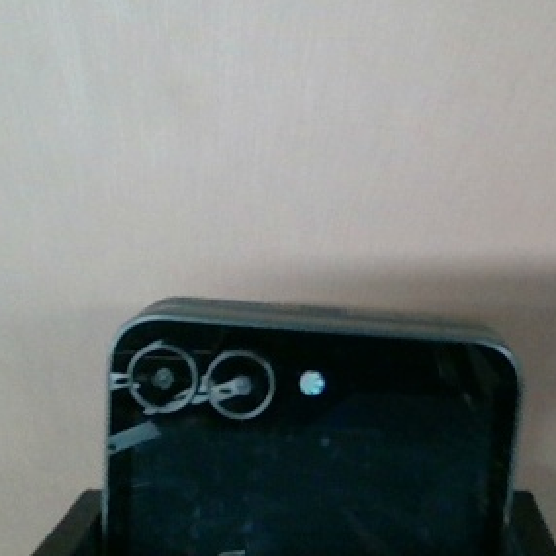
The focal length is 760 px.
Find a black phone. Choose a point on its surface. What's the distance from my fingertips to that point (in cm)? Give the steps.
Where the fingertips would meet: pixel (313, 521), depth ~ 16.4 cm
Black phone: pixel (308, 459), depth ~ 13.0 cm
Forward = object depth - fingertip depth = 13.0 - 16.4 = -3.4 cm
Right of the fingertips ~ 0.1 cm
Down from the fingertips ~ -2.3 cm
Total distance = sqrt(forward**2 + right**2 + down**2) = sqrt((-3.4)**2 + 0.1**2 + (-2.3)**2) = 4.1 cm
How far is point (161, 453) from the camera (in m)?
0.130
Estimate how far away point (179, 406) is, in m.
0.129
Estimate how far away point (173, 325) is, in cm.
12.8
